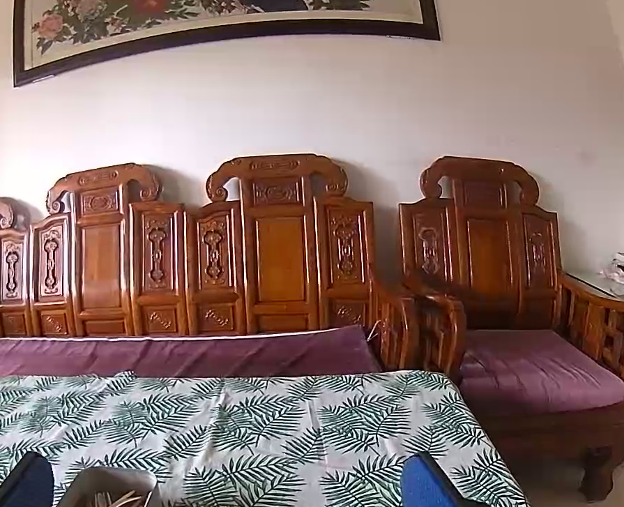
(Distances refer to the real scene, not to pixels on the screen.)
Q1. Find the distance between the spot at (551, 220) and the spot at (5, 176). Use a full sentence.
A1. The actual distance between the spot at (551, 220) and the spot at (5, 176) is close to 2.355 meters.

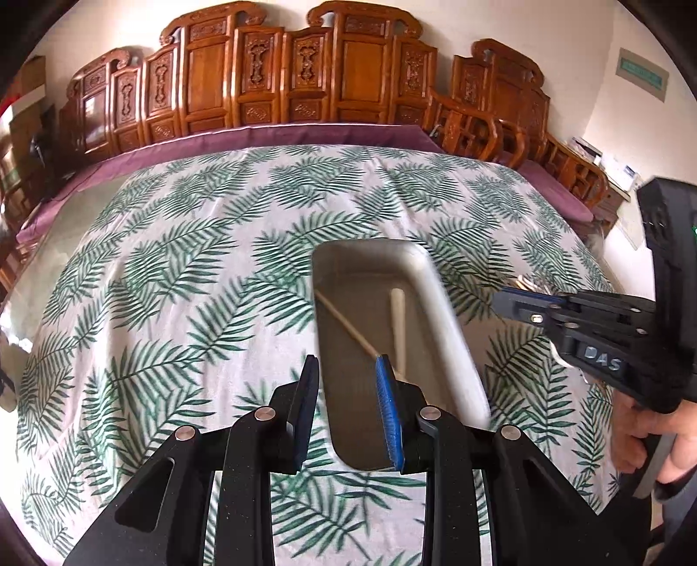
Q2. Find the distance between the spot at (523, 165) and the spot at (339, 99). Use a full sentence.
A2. The actual distance between the spot at (523, 165) and the spot at (339, 99) is close to 0.923 meters.

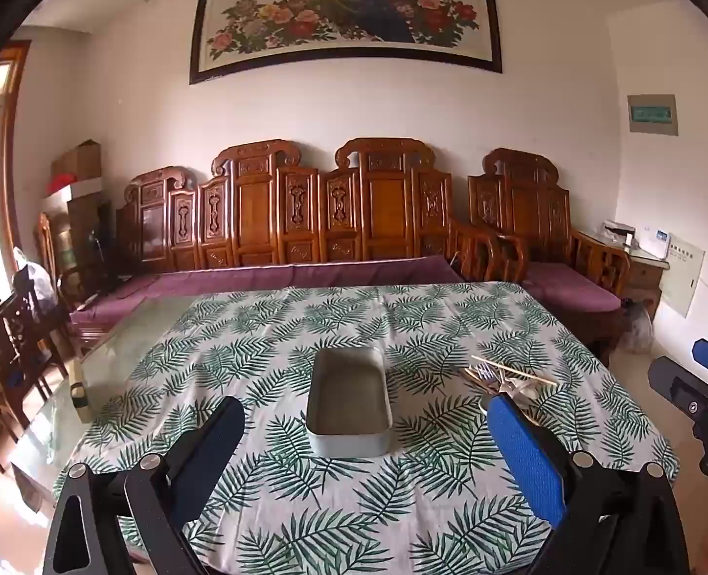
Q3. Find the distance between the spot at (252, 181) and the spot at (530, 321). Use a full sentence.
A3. The actual distance between the spot at (252, 181) and the spot at (530, 321) is close to 1.456 meters.

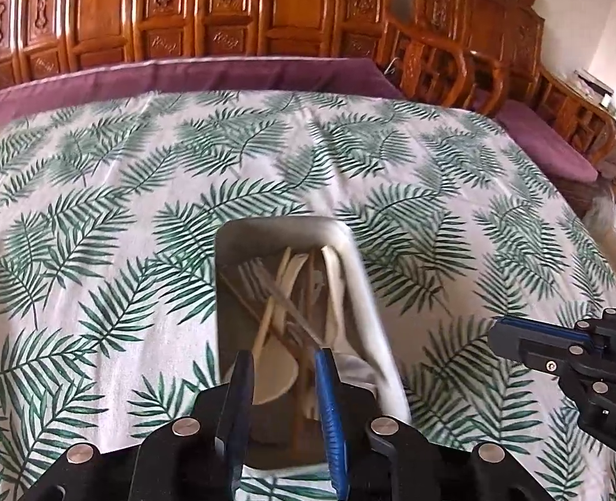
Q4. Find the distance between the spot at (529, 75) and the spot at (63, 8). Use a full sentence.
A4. The actual distance between the spot at (529, 75) and the spot at (63, 8) is close to 1.954 meters.

